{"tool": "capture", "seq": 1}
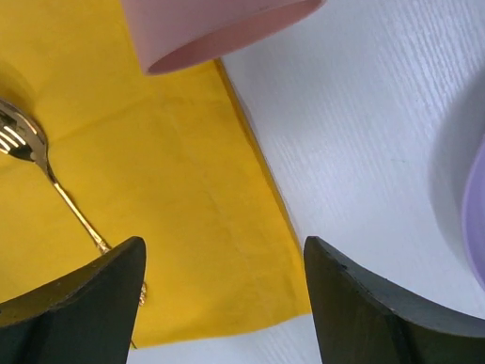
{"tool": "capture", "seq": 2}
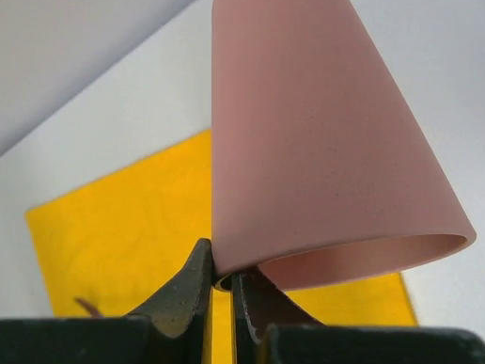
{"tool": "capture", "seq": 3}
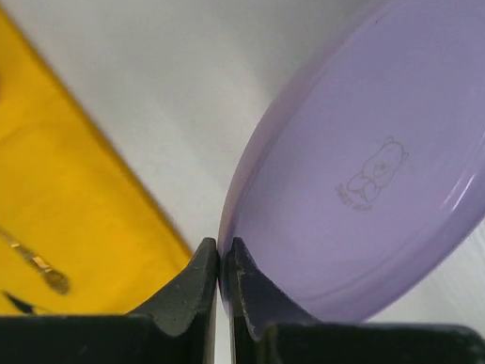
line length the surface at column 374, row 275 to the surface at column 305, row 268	2.0 in.
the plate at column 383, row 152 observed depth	6.8 in.
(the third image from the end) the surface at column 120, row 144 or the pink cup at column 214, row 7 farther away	The surface at column 120, row 144.
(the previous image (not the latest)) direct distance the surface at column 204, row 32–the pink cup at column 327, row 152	14.2 in.
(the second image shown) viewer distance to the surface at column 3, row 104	19.5 in.
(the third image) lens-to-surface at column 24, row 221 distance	12.5 in.
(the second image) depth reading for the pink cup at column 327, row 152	4.0 in.
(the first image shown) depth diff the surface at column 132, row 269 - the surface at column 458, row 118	-3.0 in.
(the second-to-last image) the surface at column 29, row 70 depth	17.4 in.
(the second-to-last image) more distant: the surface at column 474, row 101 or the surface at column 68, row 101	The surface at column 68, row 101.
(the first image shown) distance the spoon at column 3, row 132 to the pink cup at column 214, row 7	7.5 in.
